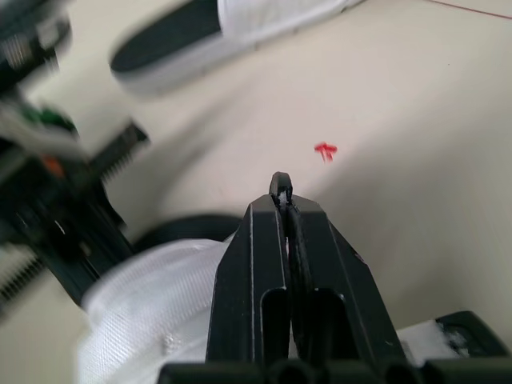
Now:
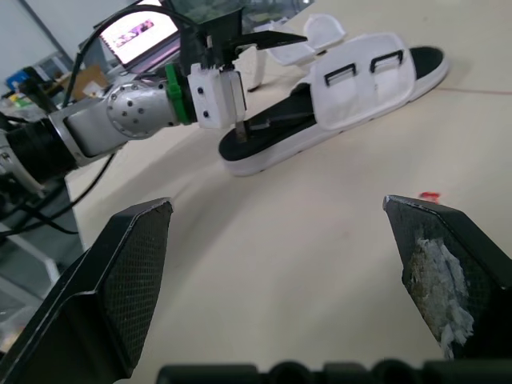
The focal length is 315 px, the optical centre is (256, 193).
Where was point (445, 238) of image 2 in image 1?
on the gripper
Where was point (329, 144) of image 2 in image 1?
[239, 63]
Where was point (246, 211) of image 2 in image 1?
hidden
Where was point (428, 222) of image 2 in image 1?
on the gripper
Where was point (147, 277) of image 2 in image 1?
on the gripper
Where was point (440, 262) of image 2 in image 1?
on the gripper
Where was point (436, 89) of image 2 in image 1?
out of view
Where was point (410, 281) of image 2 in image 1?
on the gripper
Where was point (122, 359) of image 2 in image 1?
on the gripper
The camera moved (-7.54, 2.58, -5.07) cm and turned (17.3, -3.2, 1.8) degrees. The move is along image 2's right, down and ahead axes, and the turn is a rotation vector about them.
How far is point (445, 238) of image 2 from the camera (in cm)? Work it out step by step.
In image 1: it moves with the camera, so can't triangulate
Depth by eye ≈ 7.0 cm
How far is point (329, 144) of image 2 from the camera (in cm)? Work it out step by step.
In image 1: (239, 63)
Lens distortion: small
With the camera's turn undone = (239, 63) rotated by (-17.3, 3.2, -1.8) degrees = (255, 165)
Parallax in x = 255 − 329 = -74 px
Pixels from centre = 255 − 256 = -1 px
Depth = (focal length × move right − pixels from centre × move ahead) ÷ parallax = (315 × (-7.54) − (-1) × (-5.07)) ÷ (-74) = (-2375.1 − 5.07) ÷ (-74) = -2380.17 ÷ (-74) = 32.2 cm
